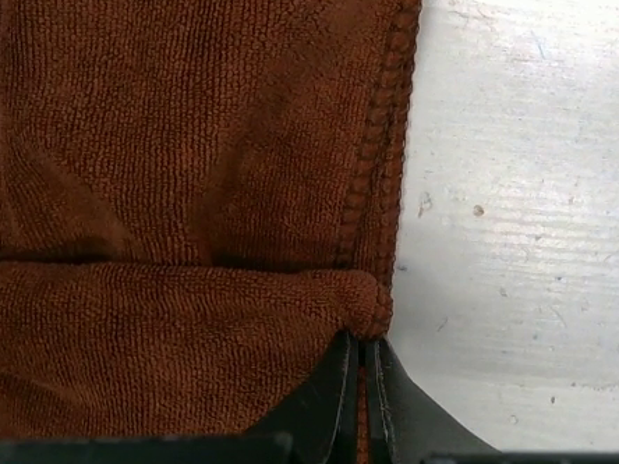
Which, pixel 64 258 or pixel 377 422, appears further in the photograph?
pixel 64 258

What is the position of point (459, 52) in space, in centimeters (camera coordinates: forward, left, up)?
(13.8, -3.8, 4.5)

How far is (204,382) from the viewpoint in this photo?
144mm

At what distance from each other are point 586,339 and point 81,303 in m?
0.143

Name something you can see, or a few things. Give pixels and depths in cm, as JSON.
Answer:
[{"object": "towel", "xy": [149, 147], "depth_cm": 13.3}]

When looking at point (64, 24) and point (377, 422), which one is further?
point (64, 24)

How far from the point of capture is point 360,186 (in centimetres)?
14.6

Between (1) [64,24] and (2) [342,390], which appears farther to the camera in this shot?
(1) [64,24]

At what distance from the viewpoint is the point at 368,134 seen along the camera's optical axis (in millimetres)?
142

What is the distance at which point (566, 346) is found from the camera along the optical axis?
15.9 centimetres

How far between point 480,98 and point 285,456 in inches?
4.89

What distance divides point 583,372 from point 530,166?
0.227 ft

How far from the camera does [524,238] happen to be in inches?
5.92

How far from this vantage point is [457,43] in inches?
5.43

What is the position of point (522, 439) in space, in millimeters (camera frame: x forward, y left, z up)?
(171, -71, -69)

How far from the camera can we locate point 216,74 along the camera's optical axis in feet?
0.422

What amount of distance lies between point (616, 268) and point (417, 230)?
0.059 m

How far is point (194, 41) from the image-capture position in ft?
0.418
